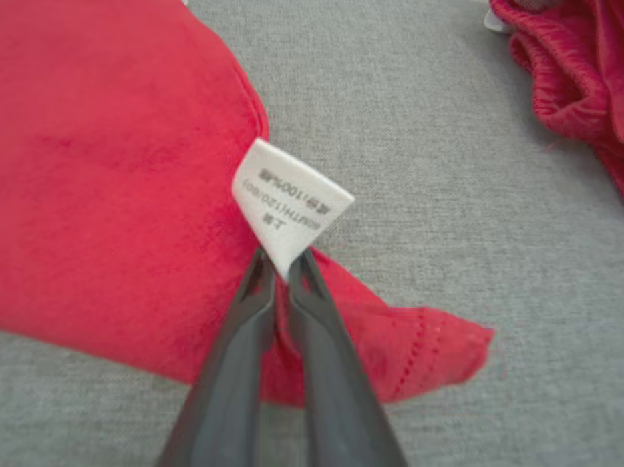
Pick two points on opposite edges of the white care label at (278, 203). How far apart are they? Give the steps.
Actual span ≈ 2.5 cm
Edge pixels: (237, 168), (317, 237)
Span in the image = √((317 − 237)² + (237 − 168)²) = 106 px
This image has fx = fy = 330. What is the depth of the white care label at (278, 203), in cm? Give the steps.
Depth = focal length × actual span ÷ span in the image = 330 × 2.5 ÷ 106 = 7.8 cm
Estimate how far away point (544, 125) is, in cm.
12.9
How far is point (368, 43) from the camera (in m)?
0.157
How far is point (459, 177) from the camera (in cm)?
12.3
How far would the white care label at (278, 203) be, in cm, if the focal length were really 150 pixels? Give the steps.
Depth = focal length × actual span ÷ span in the image = 150 × 2.5 ÷ 106 = 3.5 cm
